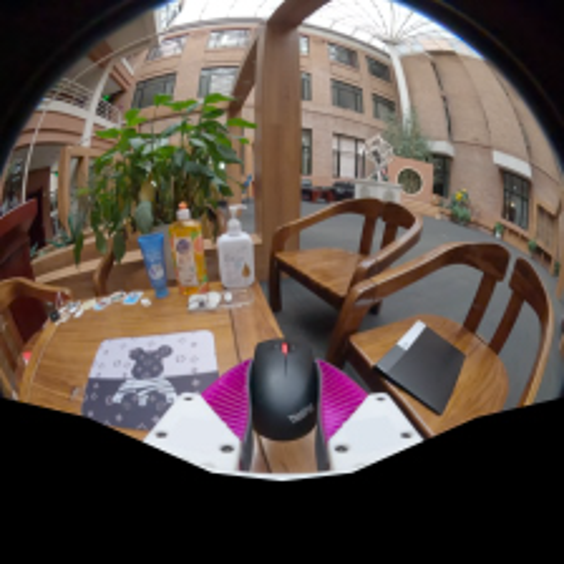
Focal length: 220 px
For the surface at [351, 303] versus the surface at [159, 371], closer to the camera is the surface at [159, 371].
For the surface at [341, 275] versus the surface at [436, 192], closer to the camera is the surface at [341, 275].
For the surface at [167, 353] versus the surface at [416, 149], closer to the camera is the surface at [167, 353].
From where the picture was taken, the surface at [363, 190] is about 205 inches away.
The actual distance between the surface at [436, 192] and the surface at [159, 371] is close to 344 inches.
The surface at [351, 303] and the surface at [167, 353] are 19 inches apart.
